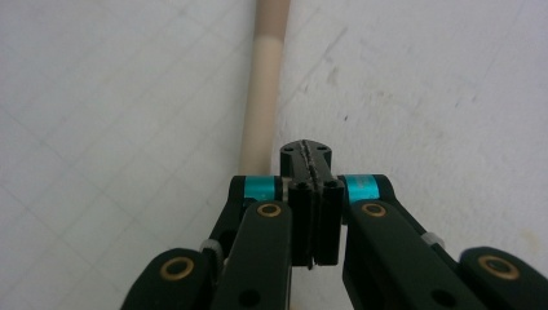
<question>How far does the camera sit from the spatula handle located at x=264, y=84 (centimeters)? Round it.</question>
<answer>14</answer>
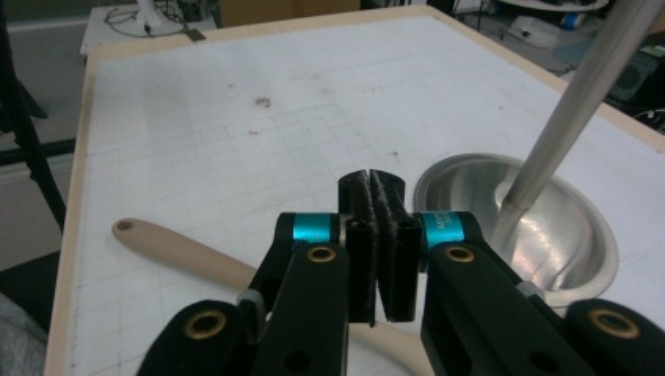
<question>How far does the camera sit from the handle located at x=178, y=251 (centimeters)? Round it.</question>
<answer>22</answer>
